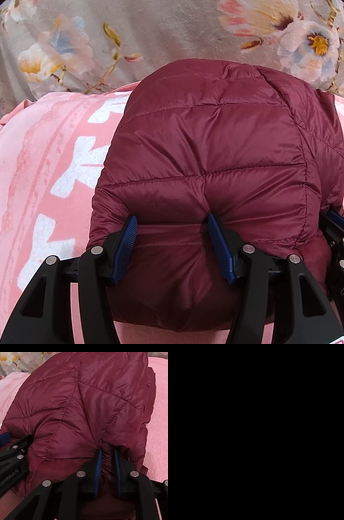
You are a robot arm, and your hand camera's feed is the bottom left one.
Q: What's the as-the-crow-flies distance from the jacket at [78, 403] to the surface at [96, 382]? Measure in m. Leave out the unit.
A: 0.031
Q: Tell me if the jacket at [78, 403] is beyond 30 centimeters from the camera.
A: No
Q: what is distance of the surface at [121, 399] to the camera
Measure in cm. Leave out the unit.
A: 10.3
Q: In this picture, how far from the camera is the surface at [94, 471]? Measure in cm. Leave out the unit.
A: 8.5
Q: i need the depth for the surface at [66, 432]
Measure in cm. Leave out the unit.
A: 11.6
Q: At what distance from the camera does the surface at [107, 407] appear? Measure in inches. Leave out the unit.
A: 4.2
